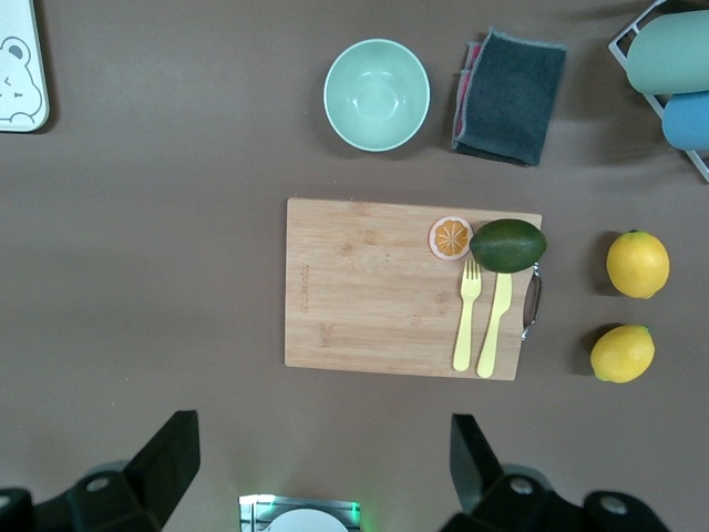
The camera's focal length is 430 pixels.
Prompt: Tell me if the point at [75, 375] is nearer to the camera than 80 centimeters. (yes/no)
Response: Yes.

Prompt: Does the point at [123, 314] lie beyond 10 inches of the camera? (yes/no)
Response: Yes.

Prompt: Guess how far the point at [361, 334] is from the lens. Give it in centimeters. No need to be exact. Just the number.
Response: 60

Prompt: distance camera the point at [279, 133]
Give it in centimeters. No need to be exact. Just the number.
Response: 55

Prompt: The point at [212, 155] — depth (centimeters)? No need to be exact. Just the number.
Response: 56

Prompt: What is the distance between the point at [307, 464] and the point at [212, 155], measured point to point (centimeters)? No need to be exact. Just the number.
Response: 48

